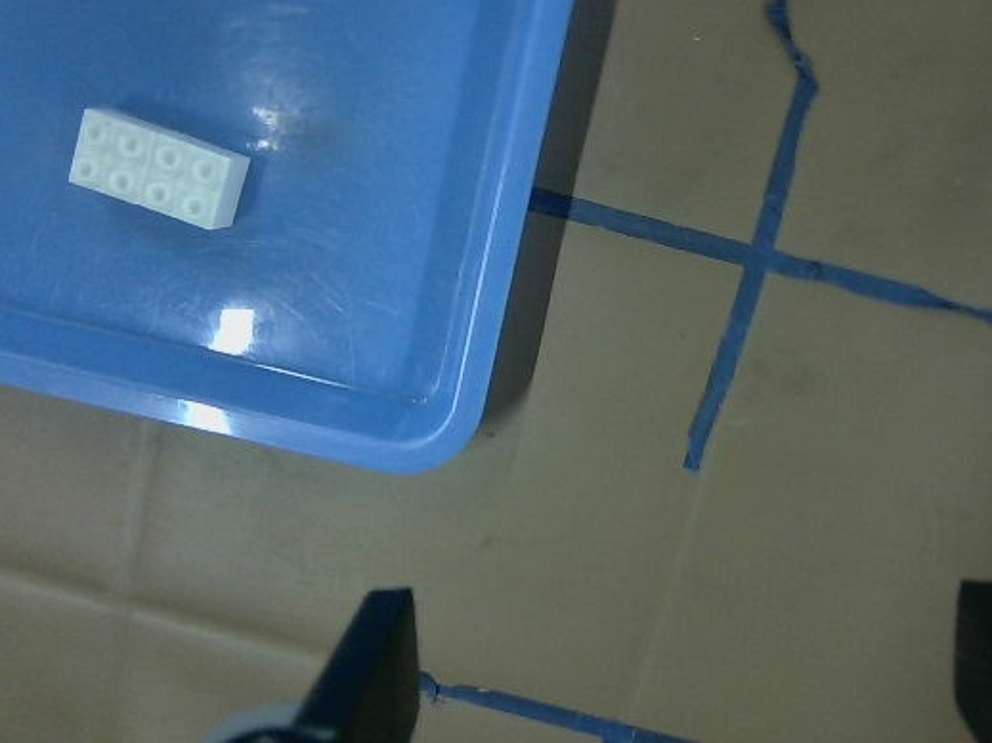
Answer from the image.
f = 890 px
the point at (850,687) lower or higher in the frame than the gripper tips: Lower.
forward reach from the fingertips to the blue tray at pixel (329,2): 232 mm.
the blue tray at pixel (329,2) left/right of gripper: Left.
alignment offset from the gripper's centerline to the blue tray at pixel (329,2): Left: 133 mm, up: 152 mm.
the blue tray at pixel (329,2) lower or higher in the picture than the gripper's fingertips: Higher.
